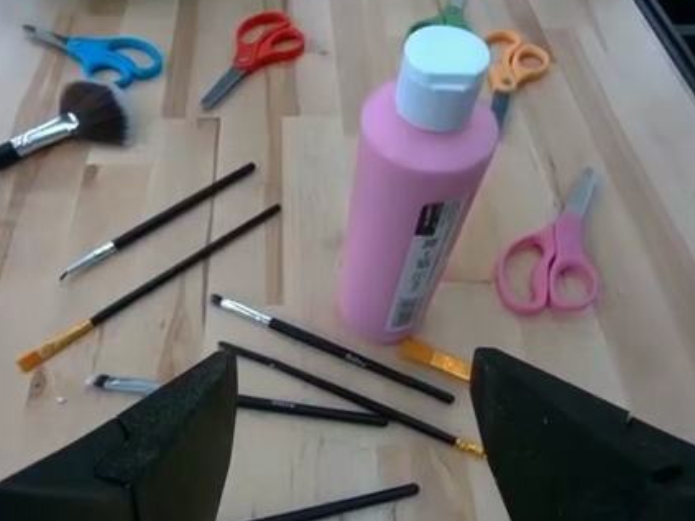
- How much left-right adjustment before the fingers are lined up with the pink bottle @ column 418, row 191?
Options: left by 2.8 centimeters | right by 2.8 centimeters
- right by 2.8 centimeters
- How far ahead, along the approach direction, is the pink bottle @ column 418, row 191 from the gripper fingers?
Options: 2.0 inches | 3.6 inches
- 3.6 inches
